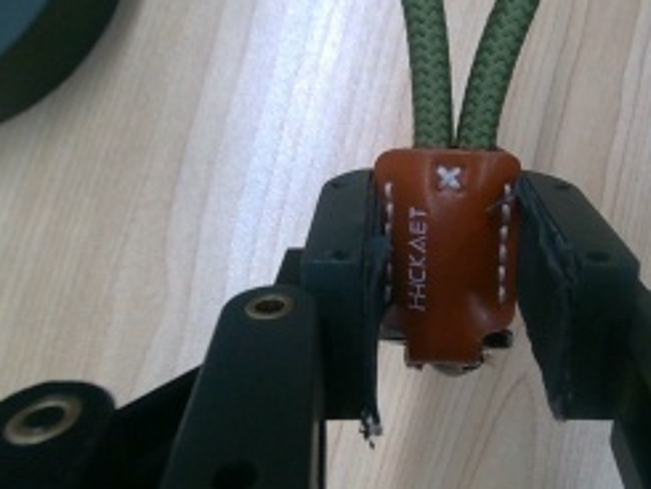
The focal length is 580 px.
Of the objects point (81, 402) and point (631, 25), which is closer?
point (81, 402)

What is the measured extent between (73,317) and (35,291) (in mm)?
16

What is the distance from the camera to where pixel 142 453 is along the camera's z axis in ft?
0.233

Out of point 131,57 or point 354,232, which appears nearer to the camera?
point 354,232

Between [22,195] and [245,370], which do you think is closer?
[245,370]

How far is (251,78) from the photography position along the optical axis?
0.668 feet

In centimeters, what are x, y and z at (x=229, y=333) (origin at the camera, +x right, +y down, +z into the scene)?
(-1.1, 1.1, 7.4)

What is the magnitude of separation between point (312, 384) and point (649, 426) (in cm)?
4.3

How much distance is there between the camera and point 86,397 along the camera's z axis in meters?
0.068

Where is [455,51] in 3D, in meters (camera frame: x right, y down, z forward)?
(0.045, -0.067, 0.195)

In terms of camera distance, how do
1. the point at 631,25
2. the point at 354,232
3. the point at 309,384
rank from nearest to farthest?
the point at 309,384
the point at 354,232
the point at 631,25

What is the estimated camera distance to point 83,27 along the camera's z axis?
0.201m

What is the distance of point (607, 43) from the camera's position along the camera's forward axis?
188mm

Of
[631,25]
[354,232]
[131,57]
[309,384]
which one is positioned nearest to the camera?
[309,384]

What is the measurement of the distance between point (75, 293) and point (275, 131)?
0.286 feet

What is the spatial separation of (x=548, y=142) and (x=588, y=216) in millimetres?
116

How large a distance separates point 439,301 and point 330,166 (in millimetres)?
113

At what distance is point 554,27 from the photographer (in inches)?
7.49

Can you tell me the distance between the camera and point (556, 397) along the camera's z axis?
8.1 centimetres

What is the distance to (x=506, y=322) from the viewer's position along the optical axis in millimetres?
95

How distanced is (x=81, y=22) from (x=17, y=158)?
52mm

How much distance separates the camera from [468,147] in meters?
0.096

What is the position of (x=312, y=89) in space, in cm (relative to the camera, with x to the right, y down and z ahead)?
(-0.4, -5.4, 20.1)
